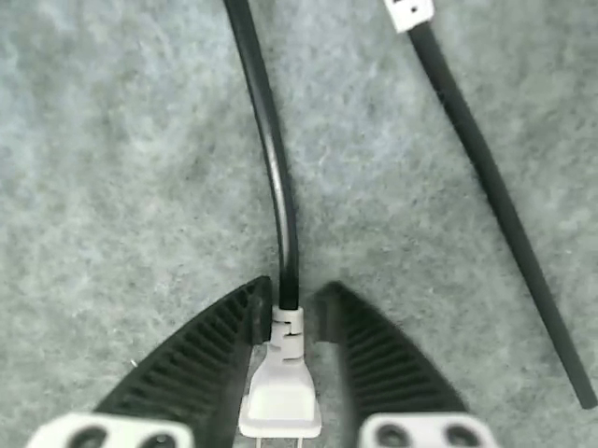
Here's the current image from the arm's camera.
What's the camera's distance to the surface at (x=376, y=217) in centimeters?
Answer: 13.4 cm.
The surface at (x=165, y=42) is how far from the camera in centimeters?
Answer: 11.6 cm.
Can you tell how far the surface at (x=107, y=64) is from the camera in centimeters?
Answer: 11.6 cm.
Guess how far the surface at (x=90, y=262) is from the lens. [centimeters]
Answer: 12.6 cm.
